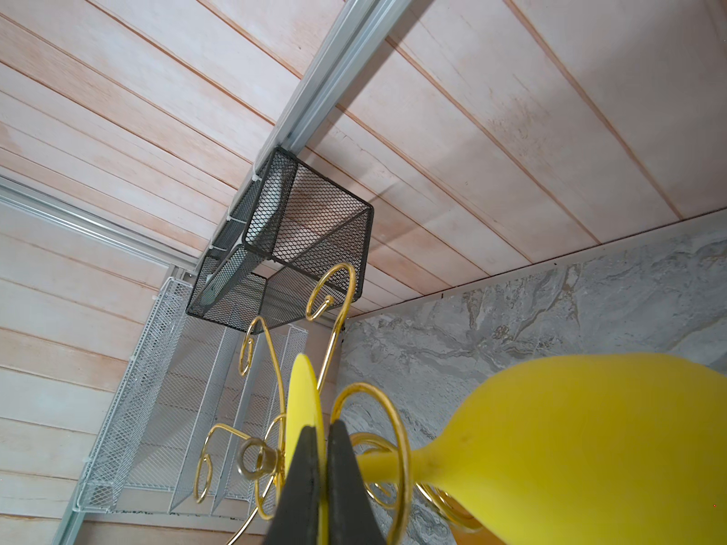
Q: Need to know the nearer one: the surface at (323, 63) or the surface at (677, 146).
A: The surface at (323, 63)
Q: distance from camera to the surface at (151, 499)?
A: 0.503 meters
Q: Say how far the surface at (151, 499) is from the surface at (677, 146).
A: 0.838 meters
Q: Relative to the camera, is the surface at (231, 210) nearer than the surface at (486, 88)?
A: No
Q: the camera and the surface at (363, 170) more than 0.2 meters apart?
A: Yes
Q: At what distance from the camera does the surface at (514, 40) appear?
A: 0.255 meters
